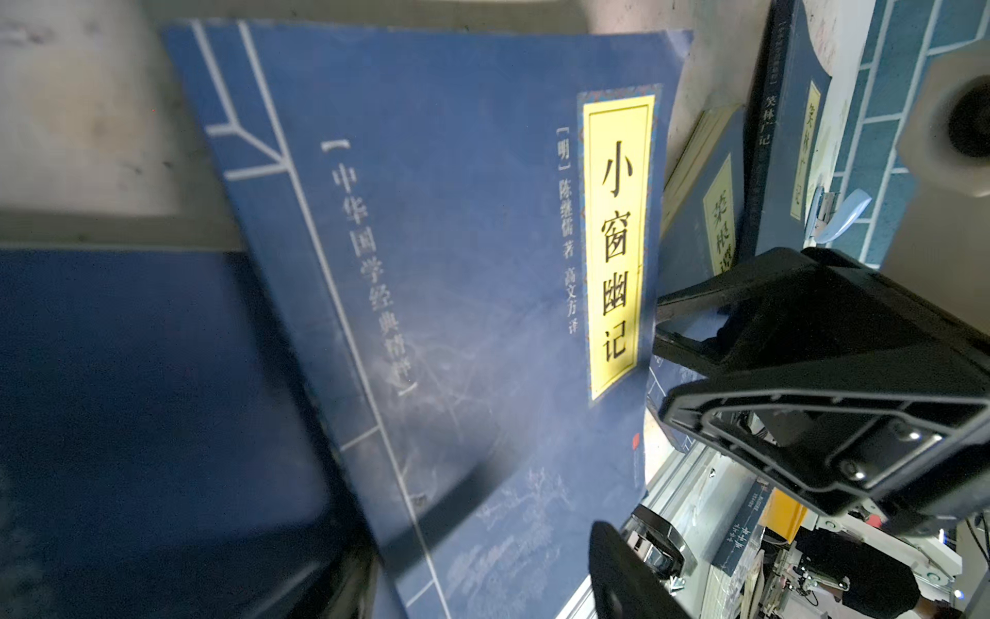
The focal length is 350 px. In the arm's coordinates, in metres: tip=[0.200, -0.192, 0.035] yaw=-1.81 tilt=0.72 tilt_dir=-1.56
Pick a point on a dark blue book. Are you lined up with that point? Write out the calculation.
Dark blue book: pixel (441, 173)
Spot straight below the gripper: (462, 524)
Error right in the picture ≈ -0.003 m
Error up in the picture ≈ 0.086 m
Picture right, in the arm's axes = (cos(yaw), sin(yaw)) = (cos(-1.81), sin(-1.81)) = (-0.237, -0.972)
Picture up, in the arm's axes = (-sin(yaw), cos(yaw)) = (0.972, -0.237)
Move = error right * picture right + error up * picture up = -0.003 * (-0.237, -0.972) + 0.086 * (0.972, -0.237) = (0.084, -0.017) m
Target = tip + move = (0.200, -0.192) + (0.084, -0.017) = (0.284, -0.209) m
Length of the move = sqrt(0.084^2 + (-0.017)^2) = 0.086 m
Lined up (within 0.02 m)? 0.086 >= 0.02, so no
